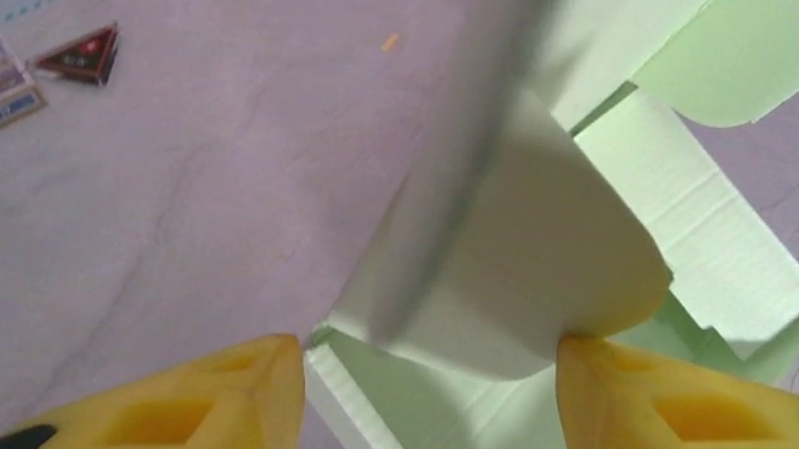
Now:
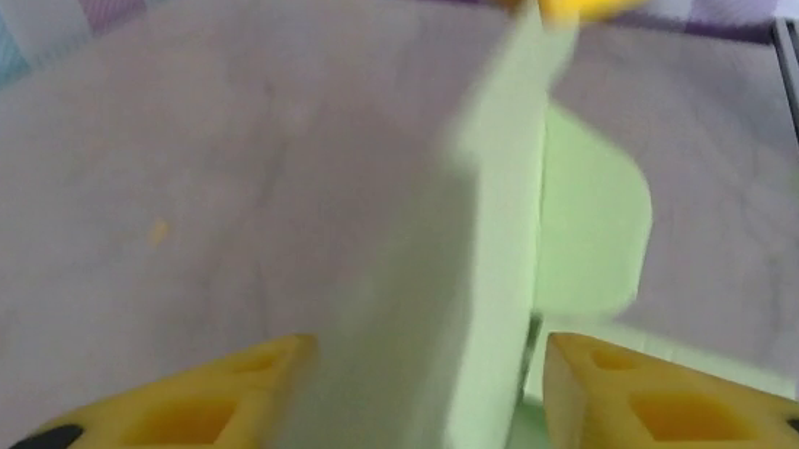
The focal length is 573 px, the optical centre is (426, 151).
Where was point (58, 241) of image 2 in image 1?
[303, 35]
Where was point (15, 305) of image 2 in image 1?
[265, 80]
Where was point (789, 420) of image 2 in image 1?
on the gripper
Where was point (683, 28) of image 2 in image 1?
out of view
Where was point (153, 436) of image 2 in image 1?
on the gripper
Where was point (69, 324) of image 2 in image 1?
[307, 104]
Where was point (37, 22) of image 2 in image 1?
out of view
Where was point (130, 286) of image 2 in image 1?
[361, 84]
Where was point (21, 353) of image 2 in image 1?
[267, 119]
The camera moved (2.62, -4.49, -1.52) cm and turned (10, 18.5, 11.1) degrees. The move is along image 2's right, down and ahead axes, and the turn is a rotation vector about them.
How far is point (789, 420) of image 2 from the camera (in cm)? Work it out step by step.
In image 1: it moves with the camera, so can't triangulate
Depth ≈ 6.4 cm
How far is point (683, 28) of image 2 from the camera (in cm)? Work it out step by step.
In image 1: out of view, so can't triangulate
Depth ≈ 69.1 cm
